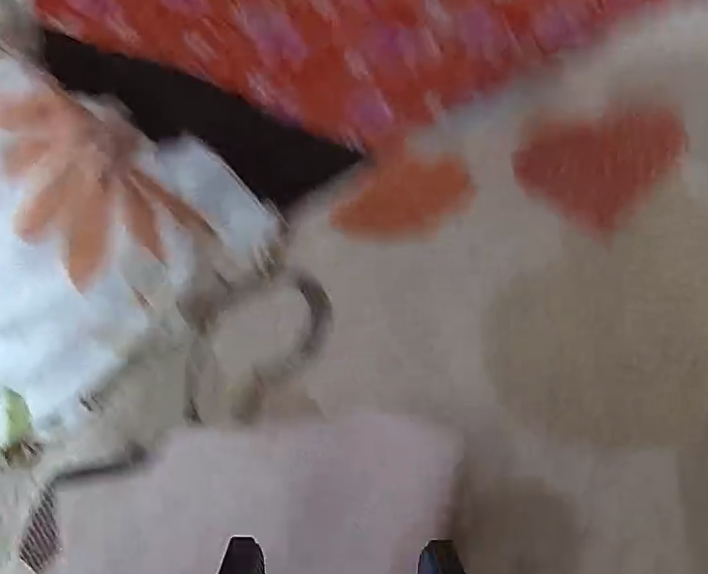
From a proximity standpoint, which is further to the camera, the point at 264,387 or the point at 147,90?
the point at 147,90

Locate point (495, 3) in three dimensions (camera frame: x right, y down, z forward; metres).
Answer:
(0.092, -0.191, 0.354)

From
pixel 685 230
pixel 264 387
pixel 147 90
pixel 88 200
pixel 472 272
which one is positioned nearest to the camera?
pixel 685 230

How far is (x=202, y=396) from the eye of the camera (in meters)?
0.316

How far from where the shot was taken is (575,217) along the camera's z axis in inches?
9.58

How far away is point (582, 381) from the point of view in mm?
194

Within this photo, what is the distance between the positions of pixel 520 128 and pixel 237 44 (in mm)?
195

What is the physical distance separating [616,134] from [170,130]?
28.8 cm

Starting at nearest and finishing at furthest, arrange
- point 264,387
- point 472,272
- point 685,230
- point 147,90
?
point 685,230
point 472,272
point 264,387
point 147,90

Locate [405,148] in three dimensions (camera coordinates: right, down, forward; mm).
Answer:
(34, -93, 390)

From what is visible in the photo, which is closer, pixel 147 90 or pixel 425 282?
pixel 425 282

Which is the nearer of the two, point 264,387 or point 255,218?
point 264,387

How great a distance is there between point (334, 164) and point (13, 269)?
237 millimetres

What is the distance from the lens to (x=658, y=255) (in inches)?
8.14

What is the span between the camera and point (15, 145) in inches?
13.16

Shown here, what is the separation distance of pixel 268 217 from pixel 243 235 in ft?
0.066

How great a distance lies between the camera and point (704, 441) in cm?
15.6

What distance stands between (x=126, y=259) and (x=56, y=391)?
122 mm

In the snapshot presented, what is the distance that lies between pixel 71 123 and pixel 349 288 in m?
0.213

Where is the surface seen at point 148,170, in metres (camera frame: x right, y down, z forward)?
(-0.135, -0.082, 0.377)

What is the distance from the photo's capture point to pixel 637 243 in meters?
0.216

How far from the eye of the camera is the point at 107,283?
0.366 metres

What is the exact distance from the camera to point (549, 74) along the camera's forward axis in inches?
13.42
